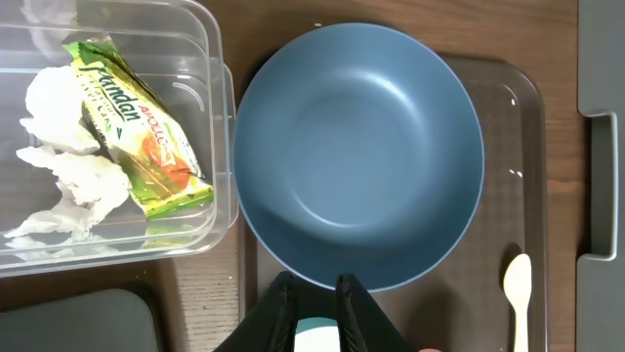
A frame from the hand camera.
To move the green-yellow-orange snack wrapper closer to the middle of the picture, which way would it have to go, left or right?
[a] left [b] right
b
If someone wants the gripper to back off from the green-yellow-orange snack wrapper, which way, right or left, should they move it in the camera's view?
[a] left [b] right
b
